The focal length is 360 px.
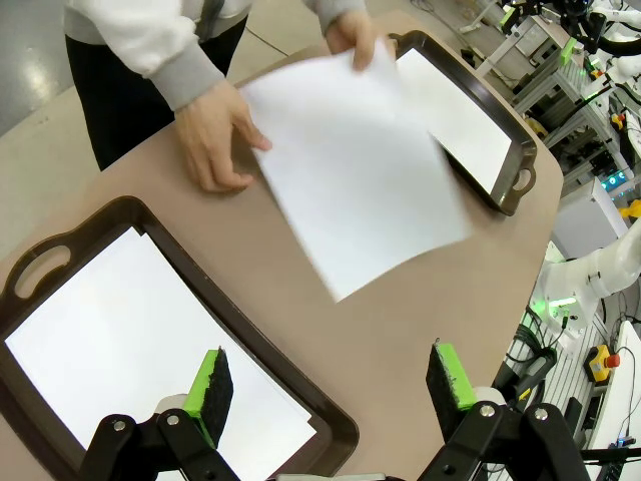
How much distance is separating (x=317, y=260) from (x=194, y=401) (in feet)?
1.152

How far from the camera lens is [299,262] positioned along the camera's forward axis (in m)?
0.444

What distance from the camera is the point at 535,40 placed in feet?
9.208

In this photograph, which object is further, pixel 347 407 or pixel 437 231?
pixel 437 231

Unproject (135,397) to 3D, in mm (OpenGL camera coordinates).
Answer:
(-192, -160, -319)

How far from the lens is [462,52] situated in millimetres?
2470

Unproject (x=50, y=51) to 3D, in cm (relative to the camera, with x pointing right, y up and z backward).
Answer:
(-144.9, 102.6, -134.6)

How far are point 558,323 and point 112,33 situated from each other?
3.300 feet

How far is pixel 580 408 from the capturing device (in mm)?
711

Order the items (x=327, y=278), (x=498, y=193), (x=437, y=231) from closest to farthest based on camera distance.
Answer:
(x=327, y=278) < (x=437, y=231) < (x=498, y=193)

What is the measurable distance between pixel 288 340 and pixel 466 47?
3062mm

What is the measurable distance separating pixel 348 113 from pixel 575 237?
2019mm

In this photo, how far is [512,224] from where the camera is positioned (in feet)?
2.037

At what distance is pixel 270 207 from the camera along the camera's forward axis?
17.92 inches

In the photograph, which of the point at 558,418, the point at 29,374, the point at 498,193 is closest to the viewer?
the point at 558,418

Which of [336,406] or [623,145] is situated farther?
[623,145]

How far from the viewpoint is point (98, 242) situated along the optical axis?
357 millimetres

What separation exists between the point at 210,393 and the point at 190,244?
313 millimetres

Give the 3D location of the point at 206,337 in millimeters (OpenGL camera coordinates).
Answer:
(-123, -101, -369)

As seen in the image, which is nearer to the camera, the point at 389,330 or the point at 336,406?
the point at 336,406

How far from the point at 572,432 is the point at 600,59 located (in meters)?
2.506

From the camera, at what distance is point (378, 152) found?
1.567 feet

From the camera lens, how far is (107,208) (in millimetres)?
354
